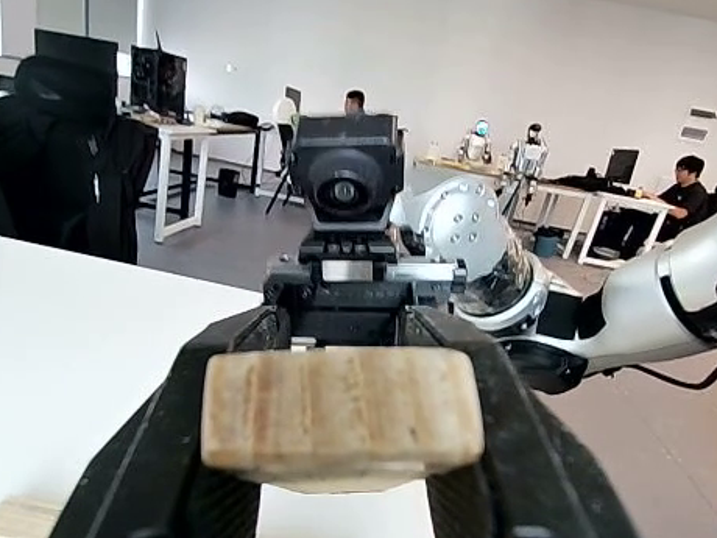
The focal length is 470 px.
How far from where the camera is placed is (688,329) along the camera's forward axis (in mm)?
309

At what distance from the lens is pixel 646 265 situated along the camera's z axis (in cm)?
32.9

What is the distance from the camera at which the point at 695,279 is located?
0.303 m

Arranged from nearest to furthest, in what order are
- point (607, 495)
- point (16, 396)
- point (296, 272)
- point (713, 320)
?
point (607, 495) → point (296, 272) → point (713, 320) → point (16, 396)

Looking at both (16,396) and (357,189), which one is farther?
(16,396)

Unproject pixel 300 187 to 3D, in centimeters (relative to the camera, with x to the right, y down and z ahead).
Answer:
(-2.3, -3.1, 18.4)

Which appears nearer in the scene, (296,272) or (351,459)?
(351,459)

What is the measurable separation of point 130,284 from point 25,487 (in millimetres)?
393

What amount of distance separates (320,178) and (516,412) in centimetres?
13.3

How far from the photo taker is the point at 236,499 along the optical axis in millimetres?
64

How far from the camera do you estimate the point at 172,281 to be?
71.3 centimetres

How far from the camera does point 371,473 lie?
0.198 feet

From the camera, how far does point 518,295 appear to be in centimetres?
32.4

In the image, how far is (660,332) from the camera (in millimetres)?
319

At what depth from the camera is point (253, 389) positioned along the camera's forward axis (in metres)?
0.061

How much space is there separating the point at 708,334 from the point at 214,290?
0.599 meters

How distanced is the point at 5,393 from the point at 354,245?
1.315 feet

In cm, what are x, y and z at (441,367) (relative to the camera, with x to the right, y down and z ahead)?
(1.1, 1.3, 6.4)

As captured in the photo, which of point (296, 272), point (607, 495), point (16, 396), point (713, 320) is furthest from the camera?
point (16, 396)

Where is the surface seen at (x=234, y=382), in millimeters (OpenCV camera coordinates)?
(-17, 15, 61)

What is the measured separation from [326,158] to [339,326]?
6.4 centimetres

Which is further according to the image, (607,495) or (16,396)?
(16,396)

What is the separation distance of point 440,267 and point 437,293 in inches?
0.43
